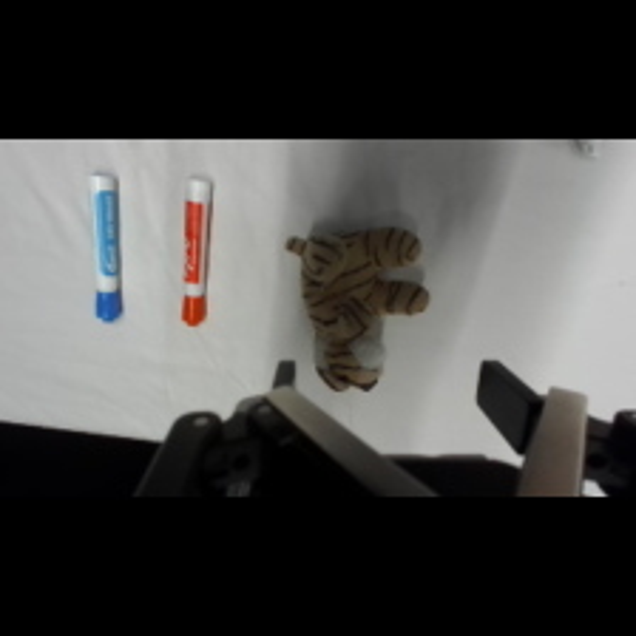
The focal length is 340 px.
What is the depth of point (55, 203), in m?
0.280
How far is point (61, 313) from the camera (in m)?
0.314
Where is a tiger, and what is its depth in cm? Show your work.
Position in the image: (356, 305)
Edges: (351, 234), (376, 382)
Span in the image = √((376 − 351)² + (382 − 234)²) = 150 px
True span ≈ 12.0 cm
Depth = focal length × true span ÷ span in the image = 340 × 12.0 ÷ 150 = 27.2 cm
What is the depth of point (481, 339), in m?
0.310
